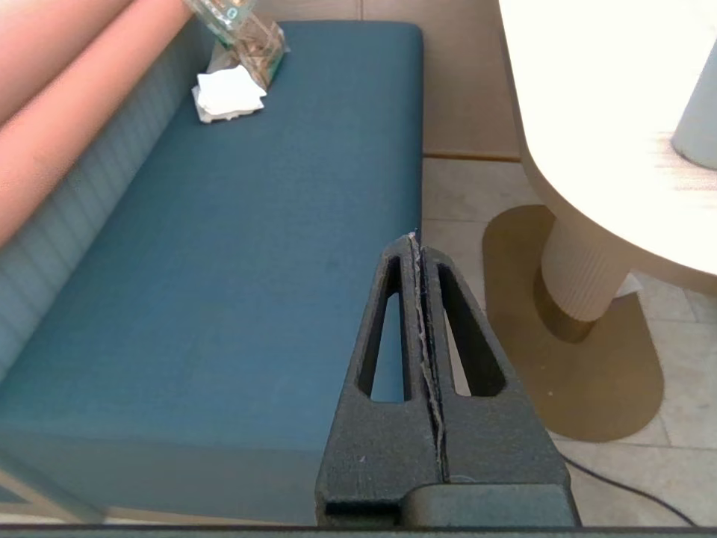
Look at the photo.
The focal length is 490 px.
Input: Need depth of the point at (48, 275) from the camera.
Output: 69.5 cm
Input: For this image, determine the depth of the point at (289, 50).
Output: 123.0 cm
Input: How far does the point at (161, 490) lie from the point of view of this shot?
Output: 71.2 cm
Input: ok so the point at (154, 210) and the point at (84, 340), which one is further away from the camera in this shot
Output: the point at (154, 210)
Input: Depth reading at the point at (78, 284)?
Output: 72.4 cm
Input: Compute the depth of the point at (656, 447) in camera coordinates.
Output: 102.6 cm
